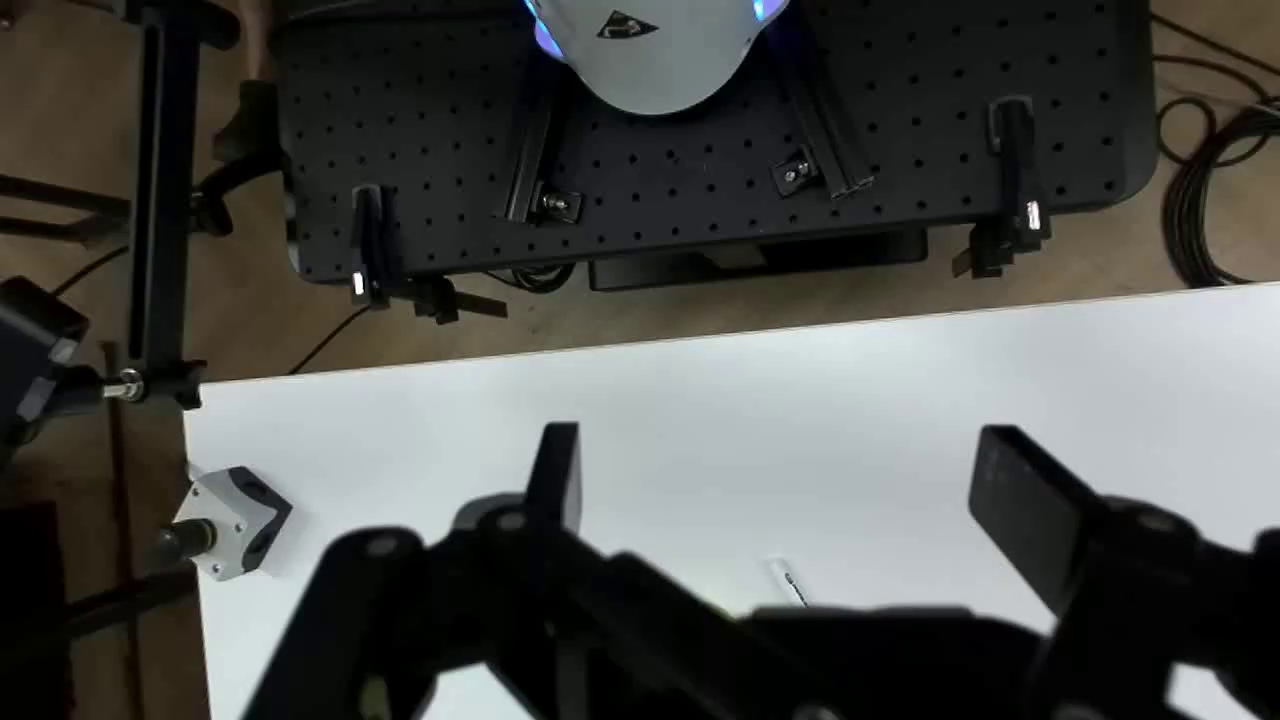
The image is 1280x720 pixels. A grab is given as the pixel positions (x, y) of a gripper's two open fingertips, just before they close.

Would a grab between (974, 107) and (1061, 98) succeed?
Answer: No

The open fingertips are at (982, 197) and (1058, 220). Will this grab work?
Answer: Yes

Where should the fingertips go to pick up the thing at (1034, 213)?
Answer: [[985, 180], [1049, 172]]

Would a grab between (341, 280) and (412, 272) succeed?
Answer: Yes

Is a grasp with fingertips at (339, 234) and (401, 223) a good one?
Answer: Yes

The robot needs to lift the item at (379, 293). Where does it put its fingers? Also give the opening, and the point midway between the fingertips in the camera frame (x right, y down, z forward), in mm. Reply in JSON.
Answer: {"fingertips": [[340, 260], [408, 259]], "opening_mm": 65, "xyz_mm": [-230, -88, 625]}

